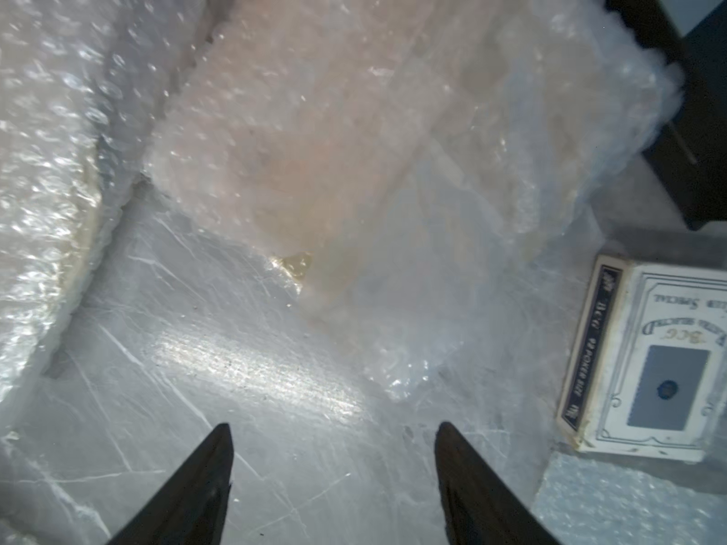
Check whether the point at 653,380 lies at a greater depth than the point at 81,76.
yes

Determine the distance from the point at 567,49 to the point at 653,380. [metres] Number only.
0.152

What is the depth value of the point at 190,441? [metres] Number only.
0.177

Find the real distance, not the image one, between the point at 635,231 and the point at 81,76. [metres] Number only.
0.254

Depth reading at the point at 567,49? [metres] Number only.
0.108

